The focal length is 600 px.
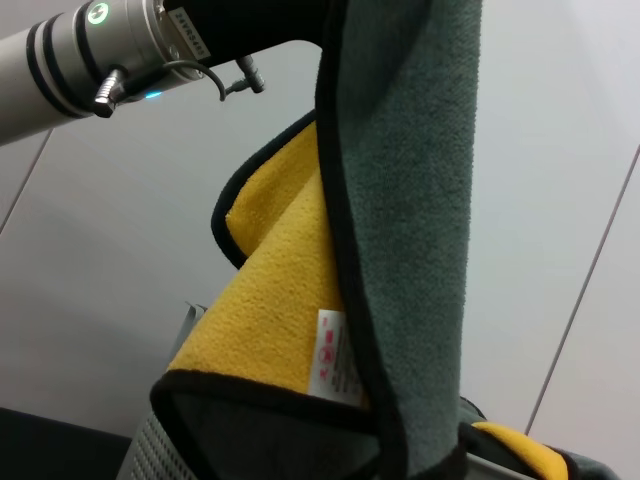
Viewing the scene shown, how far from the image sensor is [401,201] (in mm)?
202

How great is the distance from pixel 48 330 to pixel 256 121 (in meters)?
0.348

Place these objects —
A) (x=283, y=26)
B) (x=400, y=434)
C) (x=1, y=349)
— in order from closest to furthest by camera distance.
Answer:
(x=400, y=434), (x=283, y=26), (x=1, y=349)

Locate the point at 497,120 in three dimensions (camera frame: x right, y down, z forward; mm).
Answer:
(208, -148, 742)

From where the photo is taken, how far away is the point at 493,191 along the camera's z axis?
701mm

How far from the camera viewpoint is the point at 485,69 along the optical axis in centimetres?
79.0

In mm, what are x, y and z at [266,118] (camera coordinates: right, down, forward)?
(-78, -160, 787)

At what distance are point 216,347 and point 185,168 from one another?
22.41 inches

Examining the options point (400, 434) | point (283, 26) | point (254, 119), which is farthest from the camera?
point (254, 119)

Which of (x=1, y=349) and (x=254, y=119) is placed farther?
(x=254, y=119)

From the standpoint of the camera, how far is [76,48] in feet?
1.026

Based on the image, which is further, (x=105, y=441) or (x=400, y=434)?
(x=105, y=441)

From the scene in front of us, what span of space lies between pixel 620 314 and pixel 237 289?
1.943 ft

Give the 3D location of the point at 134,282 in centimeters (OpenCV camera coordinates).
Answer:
(-22.4, 4.7, 71.1)

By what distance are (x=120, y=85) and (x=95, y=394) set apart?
49.9cm

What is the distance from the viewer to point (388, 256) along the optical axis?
196 millimetres

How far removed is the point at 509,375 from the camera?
24.41 inches

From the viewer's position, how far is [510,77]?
2.479 ft

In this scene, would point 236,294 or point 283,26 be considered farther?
point 283,26

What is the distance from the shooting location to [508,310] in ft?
2.039

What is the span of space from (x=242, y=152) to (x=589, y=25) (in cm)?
43.8

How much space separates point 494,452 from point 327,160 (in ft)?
0.928

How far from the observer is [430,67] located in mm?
216
